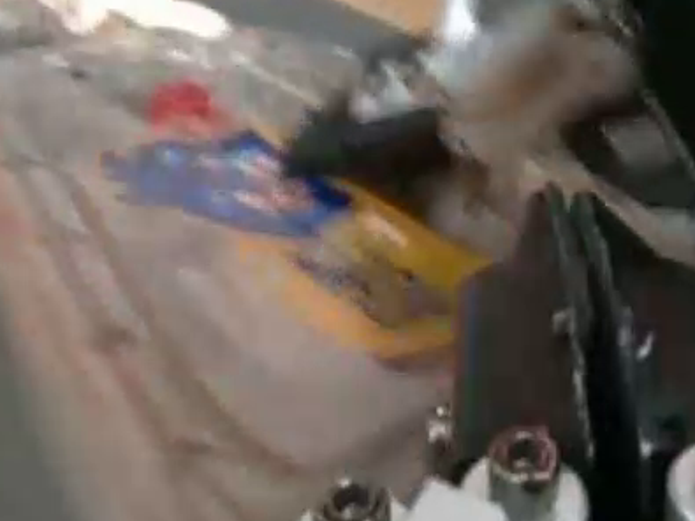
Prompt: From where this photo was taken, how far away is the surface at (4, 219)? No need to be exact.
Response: The surface at (4, 219) sits about 26 centimetres away.

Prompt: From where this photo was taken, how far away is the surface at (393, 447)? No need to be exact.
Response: The surface at (393, 447) sits about 17 centimetres away.

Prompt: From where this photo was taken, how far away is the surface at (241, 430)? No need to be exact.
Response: The surface at (241, 430) sits about 18 centimetres away.

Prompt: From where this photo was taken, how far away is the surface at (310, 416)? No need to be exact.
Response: The surface at (310, 416) sits about 18 centimetres away.

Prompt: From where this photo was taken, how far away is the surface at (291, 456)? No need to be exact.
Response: The surface at (291, 456) sits about 17 centimetres away.

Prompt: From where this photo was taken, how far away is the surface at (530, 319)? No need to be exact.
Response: The surface at (530, 319) sits about 12 centimetres away.

